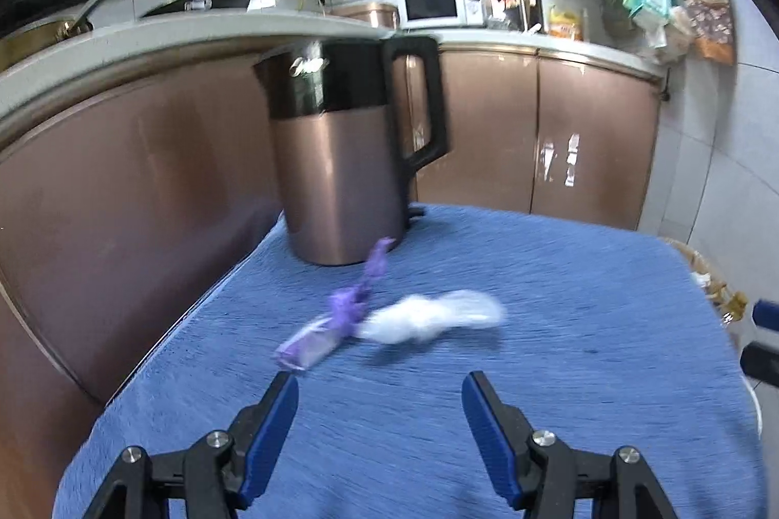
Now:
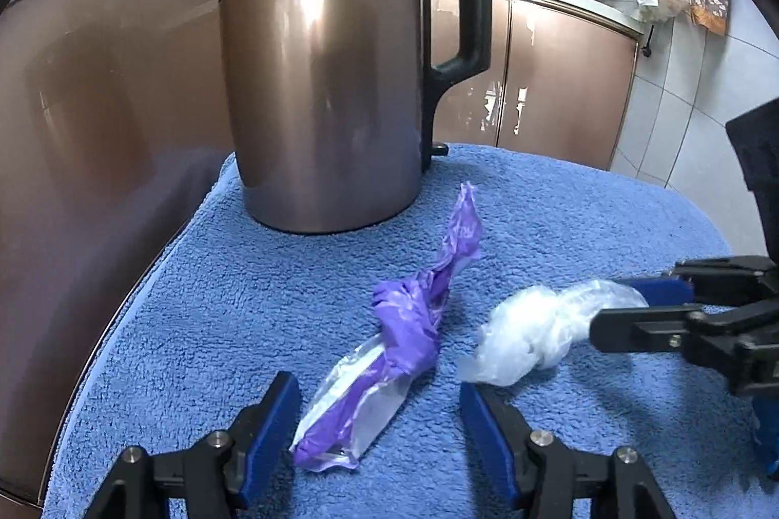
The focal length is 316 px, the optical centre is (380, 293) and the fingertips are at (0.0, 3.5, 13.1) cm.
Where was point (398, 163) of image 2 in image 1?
[380, 223]
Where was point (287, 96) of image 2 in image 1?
[310, 183]
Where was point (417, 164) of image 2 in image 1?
[398, 223]
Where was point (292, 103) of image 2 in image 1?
[313, 187]
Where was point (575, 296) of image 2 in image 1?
[443, 303]
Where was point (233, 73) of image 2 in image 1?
[281, 165]
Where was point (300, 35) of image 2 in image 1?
[315, 148]
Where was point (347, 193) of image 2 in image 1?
[347, 241]
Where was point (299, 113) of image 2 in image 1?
[317, 193]
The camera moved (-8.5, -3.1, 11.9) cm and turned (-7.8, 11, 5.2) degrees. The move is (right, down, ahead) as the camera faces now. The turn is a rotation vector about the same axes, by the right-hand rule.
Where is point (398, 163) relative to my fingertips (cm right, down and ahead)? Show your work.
Match in image 1: (380, 223)
Lens distortion: small
Without the rotation = (380, 223) rotated by (7.8, -11, -5.2) degrees = (308, 177)
Parallax in x = 308 − 398 = -90 px
Pixels from centre = 308 − 380 = -72 px
Depth = (focal length × move right − pixels from centre × move ahead) ÷ parallax = (316 × (-8.5) − (-72) × 11.9) ÷ (-90) = (-2686 − (-856.8)) ÷ (-90) = -1829.2 ÷ (-90) = 20.3 cm
Right of the camera ≈ 1.3 cm
Down from the camera ≈ -8.9 cm
From the fingertips = (right, down, depth) − fingertips = (1.3, -8.9, 20.3) − (0.0, 3.5, 13.1) = (1.3, -12.4, 7.2) cm
Between the fingers? no
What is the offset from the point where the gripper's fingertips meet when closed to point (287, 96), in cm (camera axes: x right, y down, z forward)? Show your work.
Match in image 1: (310, 183)
Lens distortion: too large to triangulate
Depth by eye ≈ 14.2 cm
Right of the camera ≈ -5.1 cm
Down from the camera ≈ -10.7 cm
From the fingertips = (right, down, depth) − fingertips = (-5.1, -10.7, 14.2) − (0.0, 3.5, 13.1) = (-5.1, -14.2, 1.1) cm
Between the fingers? no
